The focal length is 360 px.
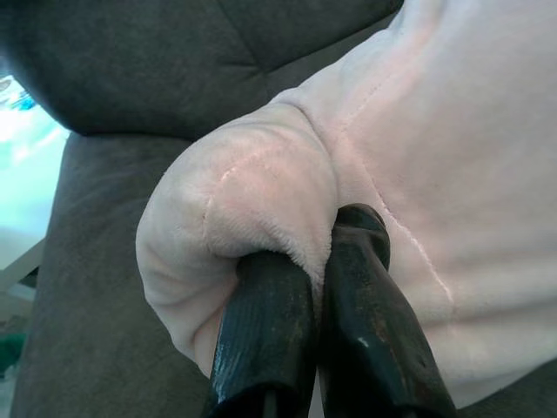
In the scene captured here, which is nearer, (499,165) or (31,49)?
(499,165)

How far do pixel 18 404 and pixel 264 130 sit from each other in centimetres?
36.9

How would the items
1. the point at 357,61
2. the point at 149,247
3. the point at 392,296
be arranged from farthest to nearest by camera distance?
the point at 357,61, the point at 149,247, the point at 392,296

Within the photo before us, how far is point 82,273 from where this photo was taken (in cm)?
36.6

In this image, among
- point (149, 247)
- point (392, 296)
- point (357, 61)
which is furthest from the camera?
point (357, 61)

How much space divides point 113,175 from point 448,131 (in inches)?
17.60

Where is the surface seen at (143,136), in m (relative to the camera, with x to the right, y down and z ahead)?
(-0.195, -0.100, 0.498)

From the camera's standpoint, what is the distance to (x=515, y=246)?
96 mm

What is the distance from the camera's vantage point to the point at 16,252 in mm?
752

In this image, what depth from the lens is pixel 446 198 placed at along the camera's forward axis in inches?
3.96

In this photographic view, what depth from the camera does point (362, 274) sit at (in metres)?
0.062

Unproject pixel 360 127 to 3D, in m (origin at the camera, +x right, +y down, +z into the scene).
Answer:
(0.023, -0.023, 0.104)

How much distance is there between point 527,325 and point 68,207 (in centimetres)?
48.8

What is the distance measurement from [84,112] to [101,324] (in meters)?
0.295

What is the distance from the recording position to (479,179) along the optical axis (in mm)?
98

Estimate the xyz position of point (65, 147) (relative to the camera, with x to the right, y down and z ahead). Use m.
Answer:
(-0.333, -0.091, 0.541)

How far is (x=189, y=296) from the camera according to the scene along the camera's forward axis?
0.097m

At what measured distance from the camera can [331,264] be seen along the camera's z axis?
66 mm

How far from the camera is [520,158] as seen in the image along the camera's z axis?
3.73 inches

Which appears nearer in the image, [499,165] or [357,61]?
[499,165]

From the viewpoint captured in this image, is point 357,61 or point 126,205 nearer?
point 357,61

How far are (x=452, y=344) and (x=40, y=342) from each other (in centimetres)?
37.7
